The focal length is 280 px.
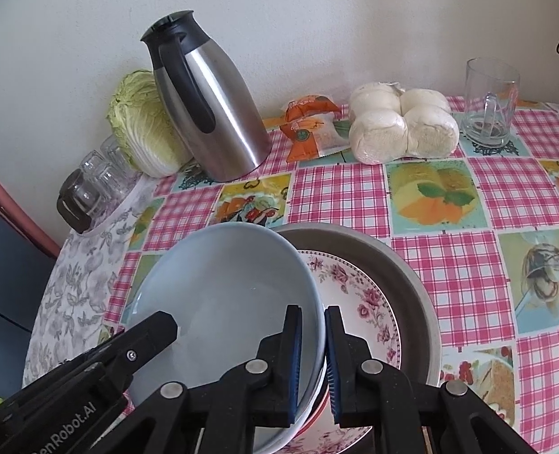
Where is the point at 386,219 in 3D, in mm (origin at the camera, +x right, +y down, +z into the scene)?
(121, -10, 297)

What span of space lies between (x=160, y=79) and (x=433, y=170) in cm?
39.0

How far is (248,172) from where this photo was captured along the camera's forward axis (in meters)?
0.432

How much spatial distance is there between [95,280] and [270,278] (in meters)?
0.447

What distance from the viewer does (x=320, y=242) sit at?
0.801 feet

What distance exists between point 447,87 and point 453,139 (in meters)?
0.244

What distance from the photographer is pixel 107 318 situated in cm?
35.9

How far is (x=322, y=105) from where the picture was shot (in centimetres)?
41.8

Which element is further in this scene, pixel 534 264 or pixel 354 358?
pixel 534 264

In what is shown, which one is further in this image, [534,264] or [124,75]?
[124,75]

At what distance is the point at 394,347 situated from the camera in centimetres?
16.6

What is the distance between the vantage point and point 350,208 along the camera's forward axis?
321 mm

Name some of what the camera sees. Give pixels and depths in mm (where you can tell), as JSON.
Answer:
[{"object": "floral plate", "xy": [365, 306], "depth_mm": 206}, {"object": "pale blue bowl", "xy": [222, 292], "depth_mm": 151}, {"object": "glass mug", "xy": [489, 104]}, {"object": "round metal tray", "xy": [415, 283], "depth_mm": 184}]

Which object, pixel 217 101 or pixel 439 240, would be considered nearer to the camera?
pixel 439 240

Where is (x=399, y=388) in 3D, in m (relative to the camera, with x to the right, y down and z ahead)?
(0.032, 0.044, 0.060)

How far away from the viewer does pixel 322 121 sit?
38.3cm

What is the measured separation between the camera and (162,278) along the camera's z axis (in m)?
0.149

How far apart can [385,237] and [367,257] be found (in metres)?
0.083
